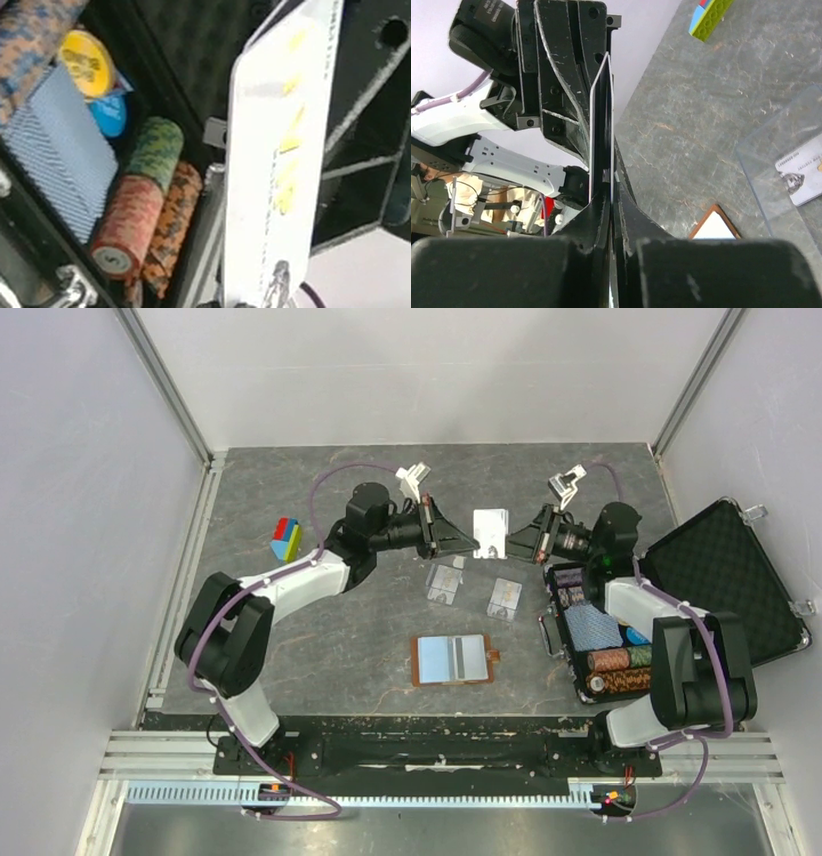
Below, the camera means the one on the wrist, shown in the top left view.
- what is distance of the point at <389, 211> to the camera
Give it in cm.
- The point at <389, 211> is at a depth of 22.8 centimetres.
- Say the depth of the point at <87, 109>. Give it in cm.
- The range from the camera to the point at <87, 109> is 48.4 centimetres.
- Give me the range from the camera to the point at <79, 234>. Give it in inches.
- From the viewpoint of this photo, the point at <79, 234> is 17.4 inches away.
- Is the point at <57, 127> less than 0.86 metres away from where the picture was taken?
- yes
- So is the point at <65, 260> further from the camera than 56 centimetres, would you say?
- no
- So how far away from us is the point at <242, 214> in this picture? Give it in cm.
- The z-distance from the camera to the point at <242, 214> is 12.8 centimetres.
